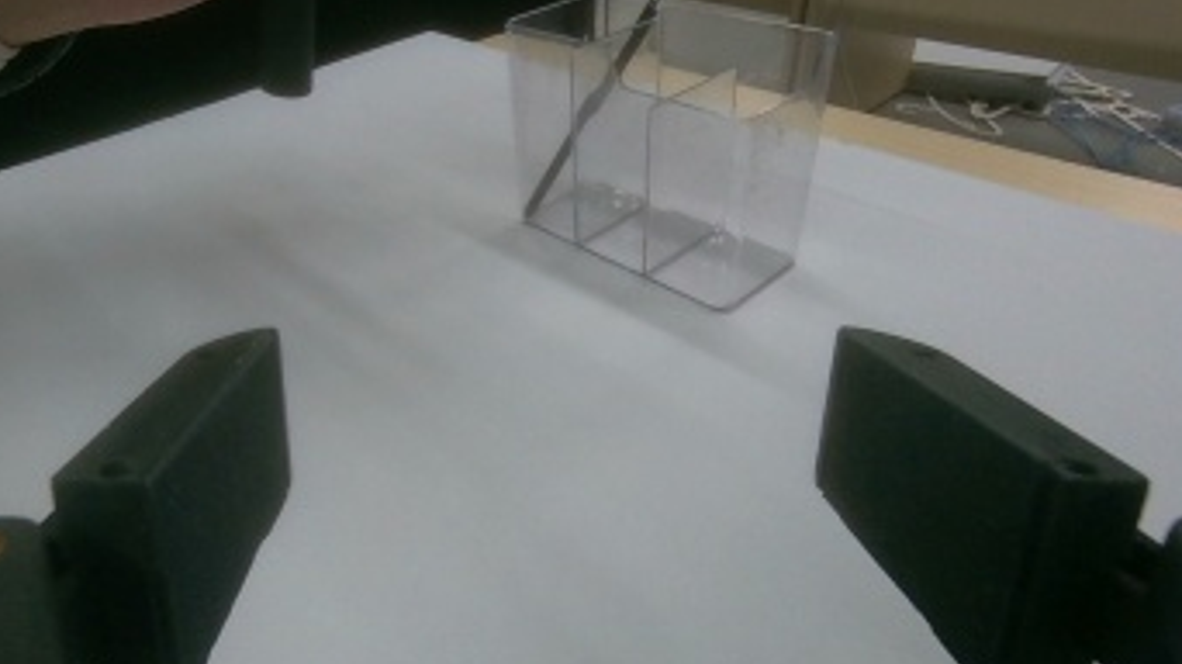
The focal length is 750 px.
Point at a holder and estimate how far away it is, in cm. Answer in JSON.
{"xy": [724, 129], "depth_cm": 27.1}
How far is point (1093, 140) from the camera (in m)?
1.79
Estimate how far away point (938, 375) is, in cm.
8.3
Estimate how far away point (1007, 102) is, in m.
1.99
